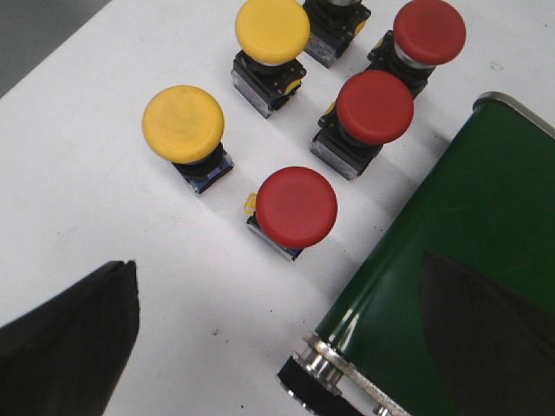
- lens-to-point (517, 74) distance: 31 centimetres.
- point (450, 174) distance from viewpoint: 21 centimetres.
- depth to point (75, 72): 28 centimetres.
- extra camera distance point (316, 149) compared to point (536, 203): 6 centimetres.
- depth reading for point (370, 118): 21 centimetres.
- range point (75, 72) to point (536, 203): 28 centimetres.
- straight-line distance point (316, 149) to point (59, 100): 17 centimetres.
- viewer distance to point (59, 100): 28 centimetres.
